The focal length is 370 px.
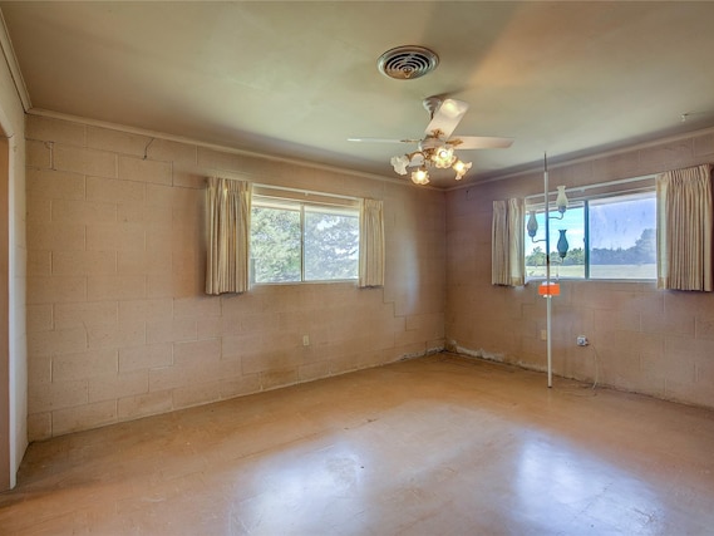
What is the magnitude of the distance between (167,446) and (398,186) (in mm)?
4015

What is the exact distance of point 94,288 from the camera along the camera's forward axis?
3.14m

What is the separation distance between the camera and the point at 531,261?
4797 mm

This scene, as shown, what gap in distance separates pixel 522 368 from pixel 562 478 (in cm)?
263

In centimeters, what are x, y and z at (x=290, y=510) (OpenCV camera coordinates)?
(-36, 133, 206)

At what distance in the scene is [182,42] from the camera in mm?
2058

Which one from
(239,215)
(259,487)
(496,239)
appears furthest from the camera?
(496,239)

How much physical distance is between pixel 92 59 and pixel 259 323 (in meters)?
2.61

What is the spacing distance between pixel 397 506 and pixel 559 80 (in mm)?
2811

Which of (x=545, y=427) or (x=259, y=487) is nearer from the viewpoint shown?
(x=259, y=487)

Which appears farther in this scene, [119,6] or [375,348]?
[375,348]

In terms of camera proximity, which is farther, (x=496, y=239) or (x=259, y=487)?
(x=496, y=239)

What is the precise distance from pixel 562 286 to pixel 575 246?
49cm

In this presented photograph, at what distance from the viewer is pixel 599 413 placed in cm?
332

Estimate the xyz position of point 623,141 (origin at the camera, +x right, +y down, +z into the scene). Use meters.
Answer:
(2.62, -1.25, 3.63)

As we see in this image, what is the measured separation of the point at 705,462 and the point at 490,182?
12.2ft

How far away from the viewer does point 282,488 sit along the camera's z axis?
2.26 meters

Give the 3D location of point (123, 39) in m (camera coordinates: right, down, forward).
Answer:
(-1.26, -1.23, 2.04)

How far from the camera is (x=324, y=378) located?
14.7 feet

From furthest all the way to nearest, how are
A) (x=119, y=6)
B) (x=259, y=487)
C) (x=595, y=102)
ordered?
(x=595, y=102), (x=259, y=487), (x=119, y=6)

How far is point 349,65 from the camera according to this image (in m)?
2.27

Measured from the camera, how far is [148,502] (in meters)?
2.15

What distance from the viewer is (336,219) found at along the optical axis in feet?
15.4
